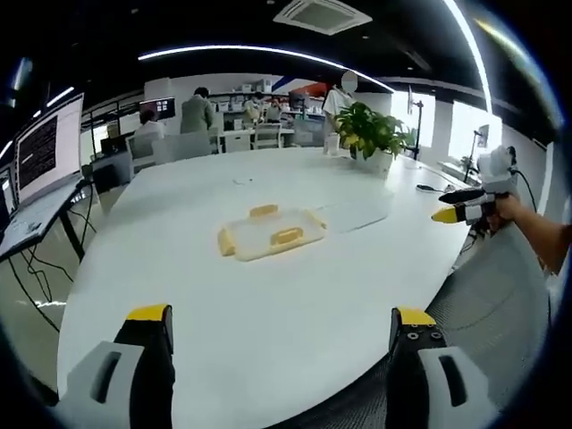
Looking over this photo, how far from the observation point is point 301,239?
338 mm

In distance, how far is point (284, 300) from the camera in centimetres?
23.1

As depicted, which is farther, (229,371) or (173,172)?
(173,172)

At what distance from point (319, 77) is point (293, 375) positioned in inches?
294.73

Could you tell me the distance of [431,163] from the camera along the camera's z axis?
14.038 feet

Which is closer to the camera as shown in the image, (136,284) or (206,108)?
(136,284)

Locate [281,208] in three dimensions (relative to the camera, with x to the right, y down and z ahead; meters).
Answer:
(-0.006, -0.030, 0.452)

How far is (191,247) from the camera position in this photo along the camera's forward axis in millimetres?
312

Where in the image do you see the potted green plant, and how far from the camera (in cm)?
(368, 134), 70.6 cm

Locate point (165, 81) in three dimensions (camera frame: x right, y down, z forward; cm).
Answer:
(-368.8, -436.7, 382.6)

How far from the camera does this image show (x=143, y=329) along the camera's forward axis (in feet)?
0.201

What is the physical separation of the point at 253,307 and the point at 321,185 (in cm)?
47.8

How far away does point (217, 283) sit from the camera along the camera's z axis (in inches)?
9.71

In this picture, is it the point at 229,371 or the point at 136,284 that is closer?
the point at 229,371

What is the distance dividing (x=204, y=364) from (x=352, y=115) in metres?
0.928

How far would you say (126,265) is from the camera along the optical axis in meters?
0.247

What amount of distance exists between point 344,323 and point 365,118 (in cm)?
80.7

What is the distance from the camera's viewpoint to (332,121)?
5.031 ft
